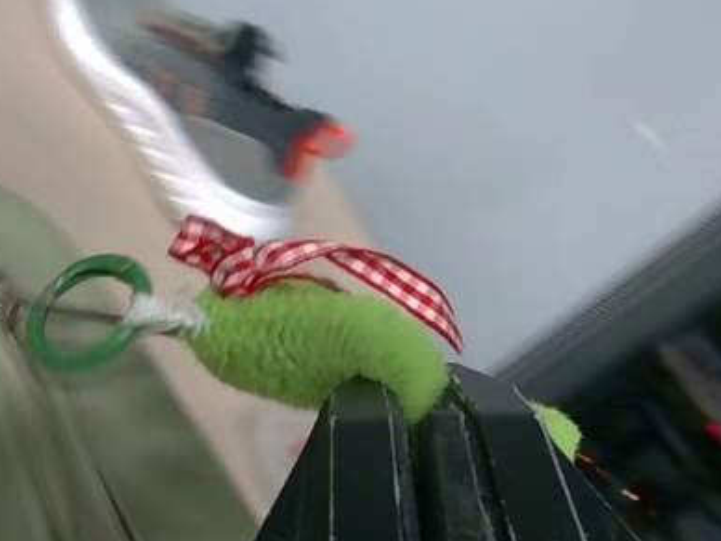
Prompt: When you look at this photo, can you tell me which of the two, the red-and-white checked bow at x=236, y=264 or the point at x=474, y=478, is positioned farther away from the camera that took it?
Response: The red-and-white checked bow at x=236, y=264.

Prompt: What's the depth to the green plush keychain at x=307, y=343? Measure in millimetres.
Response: 94 mm.

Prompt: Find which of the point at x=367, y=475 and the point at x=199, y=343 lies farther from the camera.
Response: The point at x=199, y=343.

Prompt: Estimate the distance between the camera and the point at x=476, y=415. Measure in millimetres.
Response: 78 mm.

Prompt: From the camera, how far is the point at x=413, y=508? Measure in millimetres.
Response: 65 mm.

